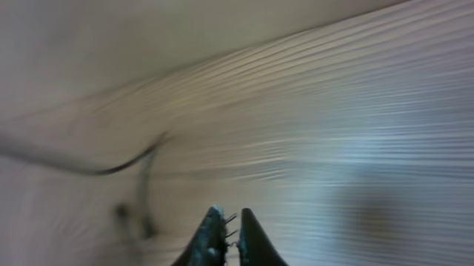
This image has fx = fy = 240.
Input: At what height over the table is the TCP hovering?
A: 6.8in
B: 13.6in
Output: A
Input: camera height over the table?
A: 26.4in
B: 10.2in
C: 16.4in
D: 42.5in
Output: B
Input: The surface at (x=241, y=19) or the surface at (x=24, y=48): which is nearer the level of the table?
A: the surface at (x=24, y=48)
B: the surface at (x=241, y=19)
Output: B
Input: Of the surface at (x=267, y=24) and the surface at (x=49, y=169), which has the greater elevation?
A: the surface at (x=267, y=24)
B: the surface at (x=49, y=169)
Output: A
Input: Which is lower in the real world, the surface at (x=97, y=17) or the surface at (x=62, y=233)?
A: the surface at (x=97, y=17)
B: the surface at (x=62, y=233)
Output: B
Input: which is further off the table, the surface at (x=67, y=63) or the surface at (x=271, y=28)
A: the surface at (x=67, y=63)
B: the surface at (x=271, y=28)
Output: A
